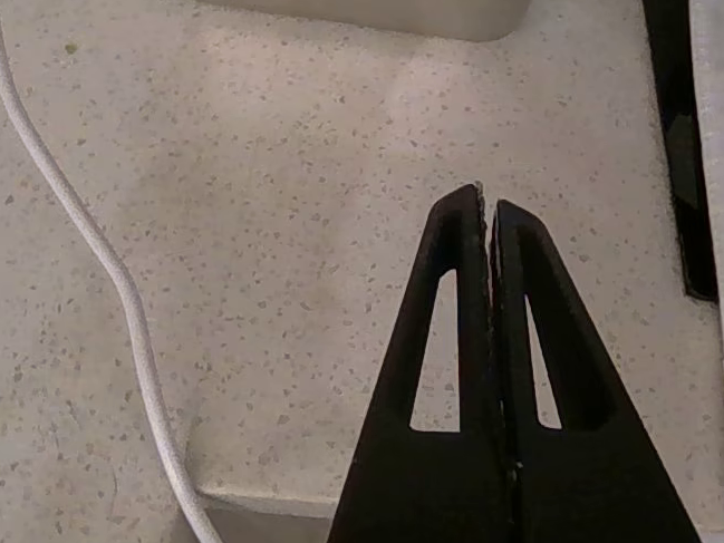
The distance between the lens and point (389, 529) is 7.5 cm.
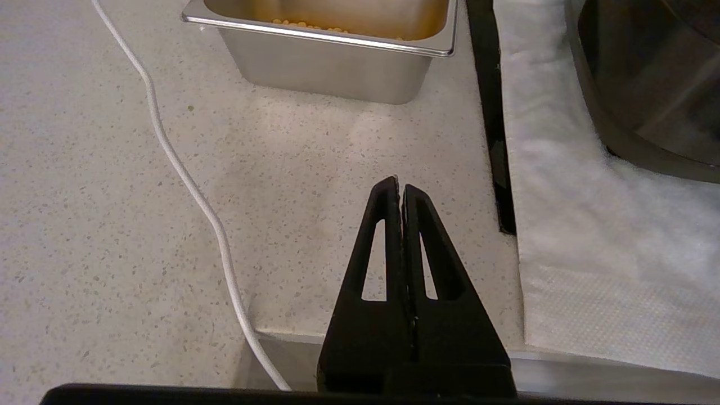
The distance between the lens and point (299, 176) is 35.0 cm.
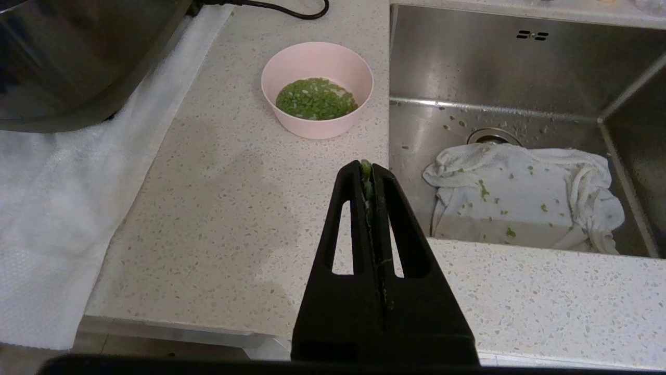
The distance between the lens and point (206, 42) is 42.9 cm.
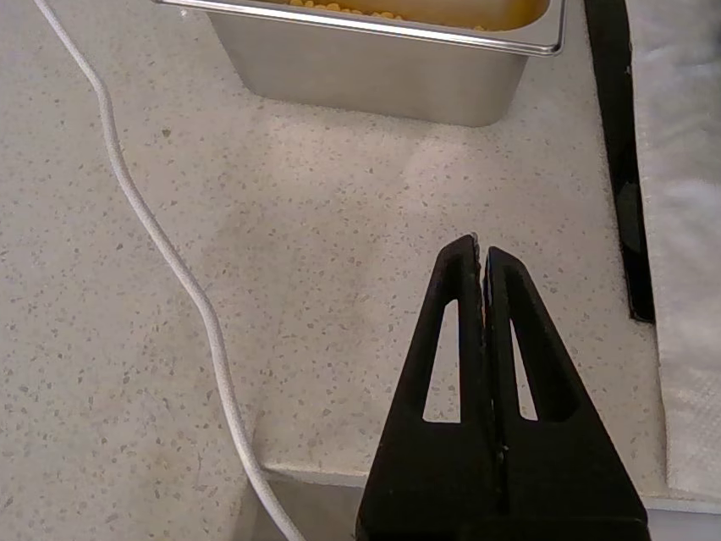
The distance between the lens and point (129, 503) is 27.2 cm.
